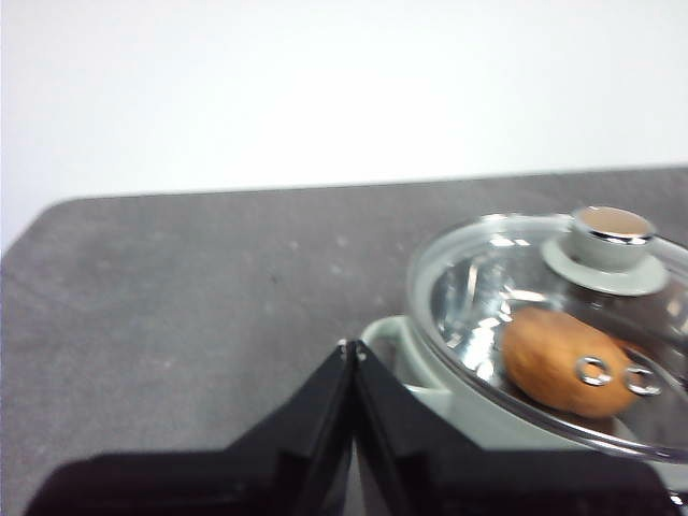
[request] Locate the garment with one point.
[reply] I don't see any garment in this image.
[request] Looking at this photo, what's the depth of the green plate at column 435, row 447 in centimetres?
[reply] This image doesn't seem to have a green plate in it.
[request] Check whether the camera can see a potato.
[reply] Yes
